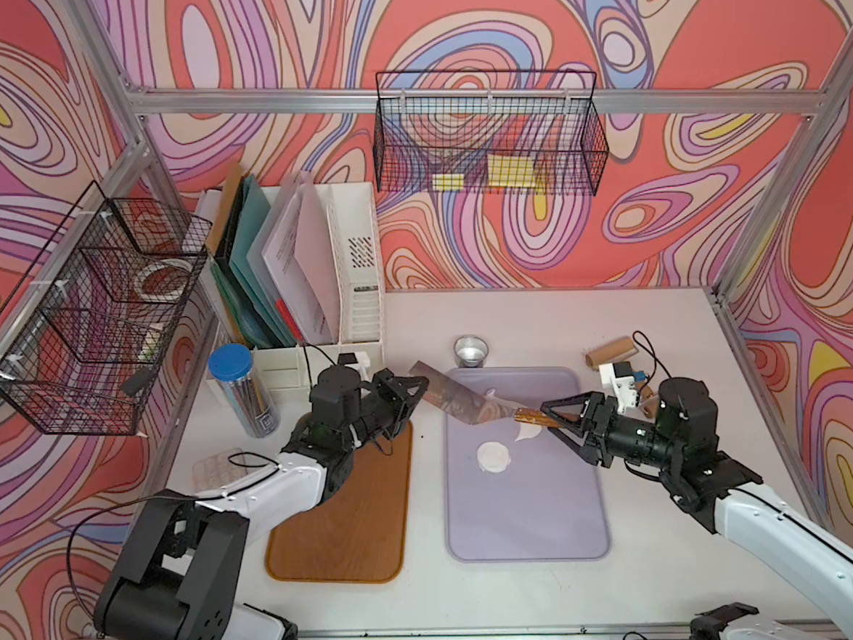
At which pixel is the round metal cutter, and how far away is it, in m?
(470, 349), 1.113 m
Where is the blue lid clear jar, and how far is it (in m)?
(247, 394), 0.893 m
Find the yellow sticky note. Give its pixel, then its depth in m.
(503, 170), 0.917 m
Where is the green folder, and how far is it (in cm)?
(266, 328), 97.4 cm
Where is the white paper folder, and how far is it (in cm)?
(298, 257), 85.9 cm
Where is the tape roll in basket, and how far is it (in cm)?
(141, 280), 87.8 cm
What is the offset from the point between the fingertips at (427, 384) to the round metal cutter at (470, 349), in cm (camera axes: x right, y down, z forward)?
8.1, -5.4, 24.0
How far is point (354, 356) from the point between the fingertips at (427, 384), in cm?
12.6
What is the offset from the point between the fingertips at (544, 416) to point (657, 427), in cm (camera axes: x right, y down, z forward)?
12.0, -0.2, -11.6
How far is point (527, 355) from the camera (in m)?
1.10
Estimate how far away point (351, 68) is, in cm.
89.3
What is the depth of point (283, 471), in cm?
59.9
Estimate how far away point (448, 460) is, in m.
0.95
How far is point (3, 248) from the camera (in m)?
0.67
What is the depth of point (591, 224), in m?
1.13
